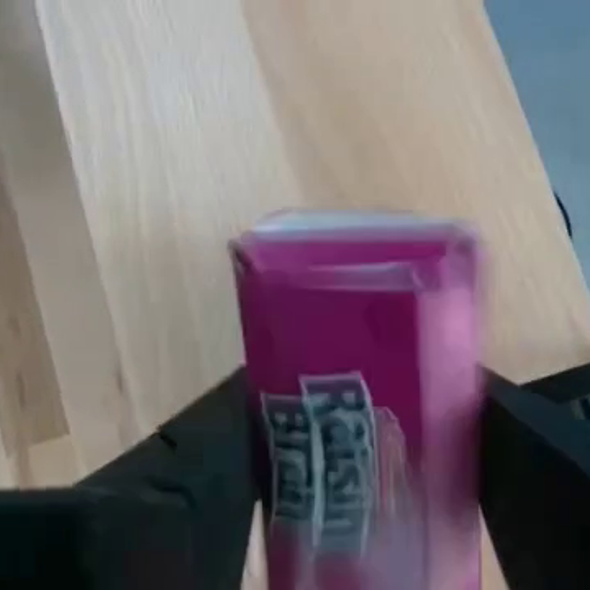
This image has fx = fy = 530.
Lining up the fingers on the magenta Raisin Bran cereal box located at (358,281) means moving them 0 cm to the left and 3 cm up.
